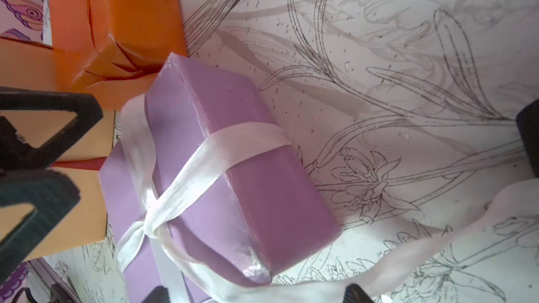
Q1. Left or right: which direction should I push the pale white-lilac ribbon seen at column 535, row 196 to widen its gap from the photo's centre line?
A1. right

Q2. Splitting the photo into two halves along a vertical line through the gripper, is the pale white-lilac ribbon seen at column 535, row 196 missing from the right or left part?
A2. left

